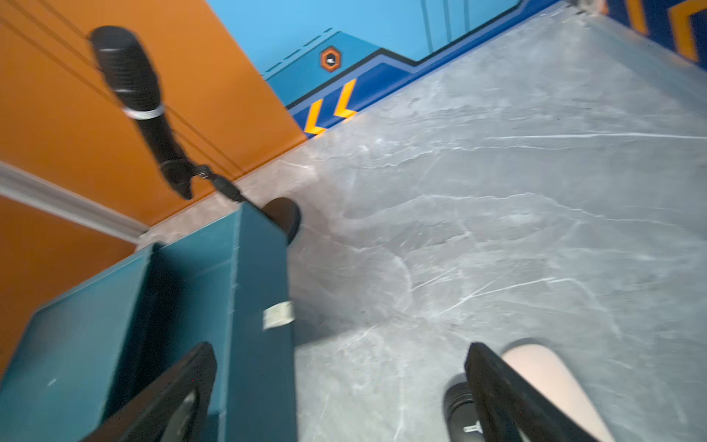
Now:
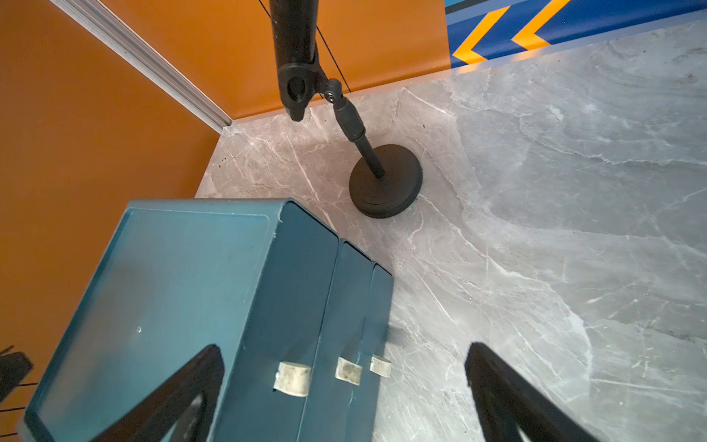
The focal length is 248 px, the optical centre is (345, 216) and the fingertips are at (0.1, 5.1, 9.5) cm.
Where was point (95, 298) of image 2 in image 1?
[11, 381]
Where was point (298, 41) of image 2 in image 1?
[163, 147]
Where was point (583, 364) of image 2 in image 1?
[406, 283]
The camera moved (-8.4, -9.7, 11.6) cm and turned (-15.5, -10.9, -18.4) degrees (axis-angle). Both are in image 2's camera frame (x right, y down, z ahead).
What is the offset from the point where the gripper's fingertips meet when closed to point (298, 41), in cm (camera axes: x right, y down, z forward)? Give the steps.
Same point in image 1: (163, 147)
Lens distortion: small
Corrected for the turn = (163, 147) rotated by (15.5, 10.9, 18.4) degrees = (248, 29)
Shift in x = 248 − 298 = -50 px
Pixels from centre = 248 − 345 = -97 px
Depth = (focal length × move right − pixels from centre × move ahead) / shift = (248 × (-8.4) − (-97) × 11.6) / (-50) = (-2083.2 − (-1125.2)) / (-50) = -958 / (-50) = 19.2 cm
Right of the camera ≈ -3.6 cm
Down from the camera ≈ -12.5 cm
Offset = (right, down, depth) − fingertips = (-3.6, -12.5, 19.2) − (0.1, 5.1, 9.5) = (-3.7, -17.6, 9.7) cm
Is that point where the fingertips would close? no
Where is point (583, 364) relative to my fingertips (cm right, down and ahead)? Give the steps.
Same point in image 1: (406, 283)
Lens distortion: small
Corrected for the turn = (406, 283) rotated by (15.5, 10.9, 18.4) degrees = (440, 241)
Shift in x = 440 − 583 = -143 px
Pixels from centre = 440 − 345 = 95 px
Depth = (focal length × move right − pixels from centre × move ahead) / shift = (248 × (-8.4) − 95 × 11.6) / (-143) = (-2083.2 − 1102) / (-143) = -3185.2 / (-143) = 22.3 cm
Right of the camera ≈ 21.4 cm
Down from the camera ≈ 12.5 cm
Offset = (right, down, depth) − fingertips = (21.4, 12.5, 22.3) − (0.1, 5.1, 9.5) = (21.3, 7.4, 12.8) cm
Is that point where the fingertips would close? no
